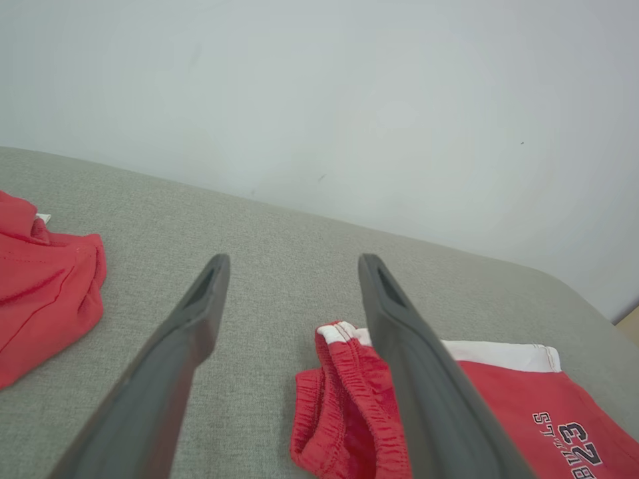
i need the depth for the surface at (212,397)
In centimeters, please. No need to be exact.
roughly 20 cm
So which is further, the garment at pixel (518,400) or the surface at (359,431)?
the garment at pixel (518,400)
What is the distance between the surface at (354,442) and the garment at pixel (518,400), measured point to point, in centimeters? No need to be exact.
roughly 19 cm
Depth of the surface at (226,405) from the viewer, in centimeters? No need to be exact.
roughly 20 cm
